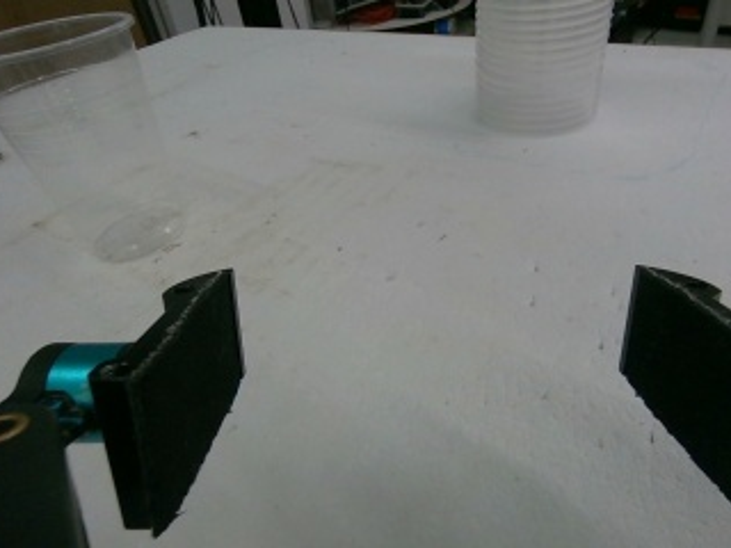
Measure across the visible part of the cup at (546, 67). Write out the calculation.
Actual size ≈ 6.2 cm
Edge pixels: (478, 67), (599, 67)
Size in the image = 599 - 478 = 121 px
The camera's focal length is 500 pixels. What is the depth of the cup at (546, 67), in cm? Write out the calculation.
Depth = focal length * actual size / size in the image = 500 * 6.2 / 121 = 25.6 cm
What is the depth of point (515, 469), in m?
0.129
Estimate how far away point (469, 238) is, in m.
0.207
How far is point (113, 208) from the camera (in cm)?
21.8
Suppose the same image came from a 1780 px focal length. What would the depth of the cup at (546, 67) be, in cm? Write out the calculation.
Depth = focal length * actual size / size in the image = 1780 * 6.2 / 121 = 91.2 cm
